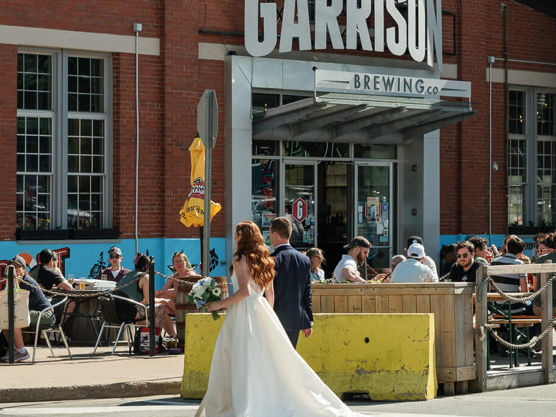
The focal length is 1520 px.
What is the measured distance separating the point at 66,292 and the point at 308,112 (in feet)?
22.2

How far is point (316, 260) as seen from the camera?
1845 cm

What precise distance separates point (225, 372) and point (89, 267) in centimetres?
1072

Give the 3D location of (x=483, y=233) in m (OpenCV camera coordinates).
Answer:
(3.92, 0.47, 28.99)

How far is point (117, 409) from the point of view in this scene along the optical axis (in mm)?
14185

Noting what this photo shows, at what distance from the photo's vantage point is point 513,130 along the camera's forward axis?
30112 millimetres

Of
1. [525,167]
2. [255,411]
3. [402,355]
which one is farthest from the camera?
[525,167]

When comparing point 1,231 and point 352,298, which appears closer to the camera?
point 352,298

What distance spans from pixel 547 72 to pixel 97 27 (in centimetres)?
1107

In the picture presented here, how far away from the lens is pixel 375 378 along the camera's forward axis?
14.7 meters

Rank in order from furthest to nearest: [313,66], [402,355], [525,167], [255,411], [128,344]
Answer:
[525,167] → [313,66] → [128,344] → [402,355] → [255,411]

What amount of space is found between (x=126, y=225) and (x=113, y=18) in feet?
10.5

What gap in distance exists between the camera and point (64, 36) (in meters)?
22.7

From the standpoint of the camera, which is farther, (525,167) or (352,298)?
(525,167)

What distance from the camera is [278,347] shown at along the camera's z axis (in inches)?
497

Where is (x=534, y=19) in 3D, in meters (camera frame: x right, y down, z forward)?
(5.11, -3.77, 30.15)

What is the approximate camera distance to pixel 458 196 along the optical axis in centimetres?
2859

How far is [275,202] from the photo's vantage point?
84.9 ft

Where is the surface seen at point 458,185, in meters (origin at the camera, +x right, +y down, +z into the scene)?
(3.41, -0.44, 28.62)

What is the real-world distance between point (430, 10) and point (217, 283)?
1453 centimetres

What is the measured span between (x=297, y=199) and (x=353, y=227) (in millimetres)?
1505

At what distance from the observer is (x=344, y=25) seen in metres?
26.2

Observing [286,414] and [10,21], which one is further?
[10,21]
